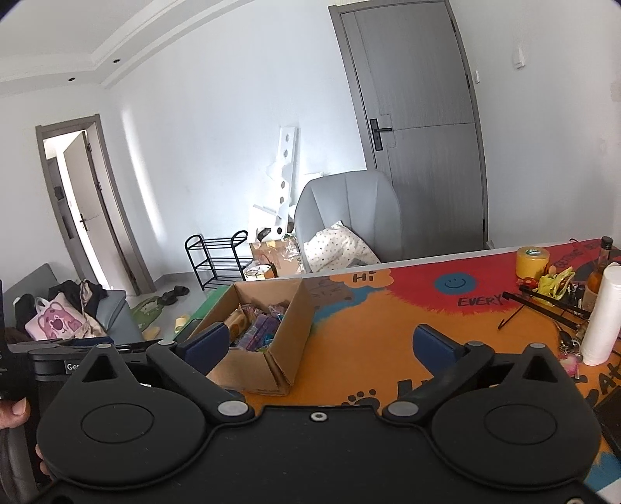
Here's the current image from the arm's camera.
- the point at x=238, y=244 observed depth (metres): 2.18
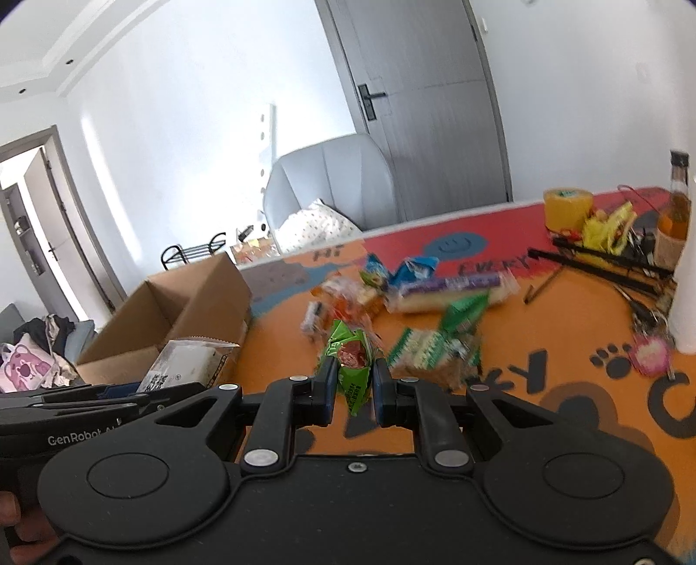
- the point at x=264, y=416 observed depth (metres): 0.07
